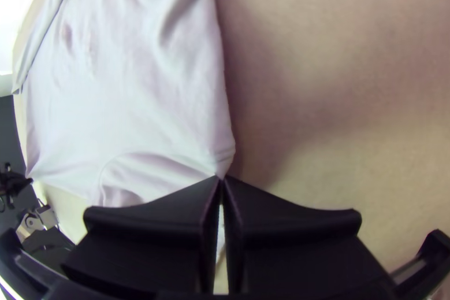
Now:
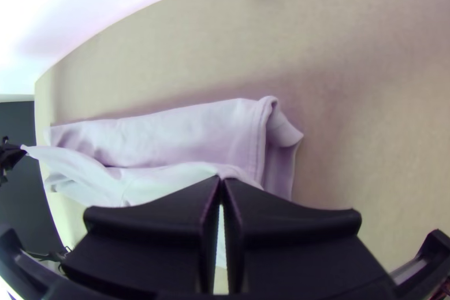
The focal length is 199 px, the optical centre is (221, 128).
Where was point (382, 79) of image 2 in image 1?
out of view
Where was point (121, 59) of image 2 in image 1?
out of view
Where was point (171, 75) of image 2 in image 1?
out of view
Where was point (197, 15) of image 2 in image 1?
out of view
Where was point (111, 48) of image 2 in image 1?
out of view
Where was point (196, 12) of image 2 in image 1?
out of view
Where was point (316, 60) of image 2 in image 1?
out of view
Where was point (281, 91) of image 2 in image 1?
out of view
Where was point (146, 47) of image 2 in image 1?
out of view
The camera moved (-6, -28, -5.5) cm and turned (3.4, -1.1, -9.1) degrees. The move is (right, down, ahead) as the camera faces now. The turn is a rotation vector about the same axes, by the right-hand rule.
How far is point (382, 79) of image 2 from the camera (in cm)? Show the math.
In image 1: out of view, so can't triangulate
Estimated depth ≈ 12.3 cm
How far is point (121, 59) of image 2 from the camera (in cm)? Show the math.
In image 1: out of view, so can't triangulate
Estimated depth ≈ 24.3 cm
